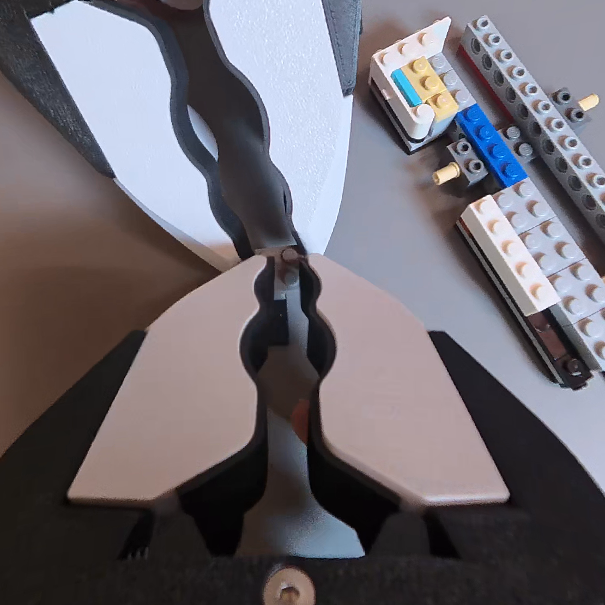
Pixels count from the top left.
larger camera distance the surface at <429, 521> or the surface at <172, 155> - The surface at <172, 155>.
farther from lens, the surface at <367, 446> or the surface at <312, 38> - The surface at <312, 38>.
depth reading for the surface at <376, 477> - 0.068 metres.
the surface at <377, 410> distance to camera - 0.078 metres.
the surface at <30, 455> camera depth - 0.069 metres.
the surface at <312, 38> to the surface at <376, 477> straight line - 0.099 metres.
